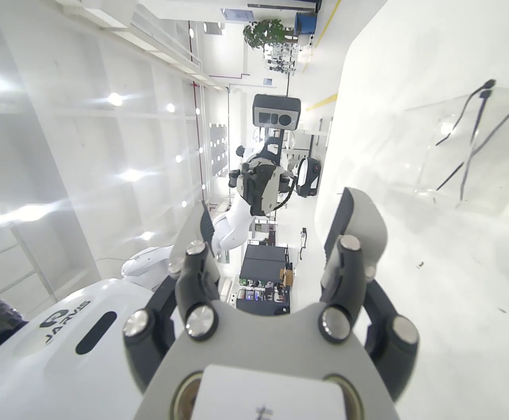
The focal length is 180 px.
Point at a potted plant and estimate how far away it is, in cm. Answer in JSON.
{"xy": [269, 31], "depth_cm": 438.2}
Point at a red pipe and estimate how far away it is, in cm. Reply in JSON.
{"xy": [191, 50], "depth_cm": 573.1}
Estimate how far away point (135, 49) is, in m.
4.286
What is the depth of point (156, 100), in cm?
499.4
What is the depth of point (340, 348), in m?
0.051
